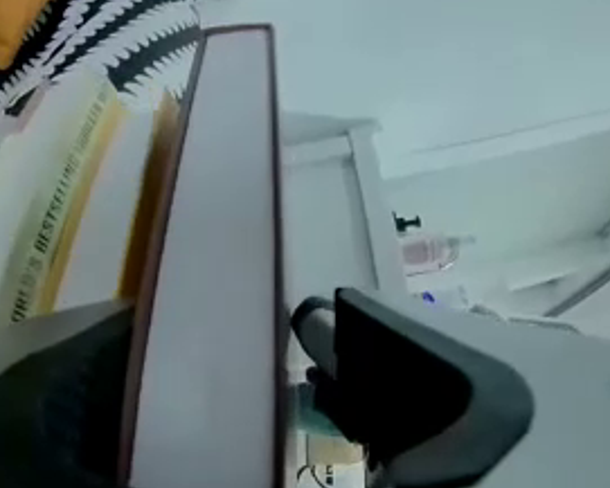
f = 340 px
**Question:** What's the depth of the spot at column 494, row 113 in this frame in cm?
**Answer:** 72.9 centimetres.

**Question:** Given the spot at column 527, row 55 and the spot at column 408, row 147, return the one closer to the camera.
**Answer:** The spot at column 527, row 55.

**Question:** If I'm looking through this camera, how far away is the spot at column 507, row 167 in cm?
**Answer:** 121.1 centimetres.

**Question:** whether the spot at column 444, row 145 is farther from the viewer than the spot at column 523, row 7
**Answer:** Yes.

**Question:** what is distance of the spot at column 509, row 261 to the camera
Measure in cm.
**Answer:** 232.0 centimetres.

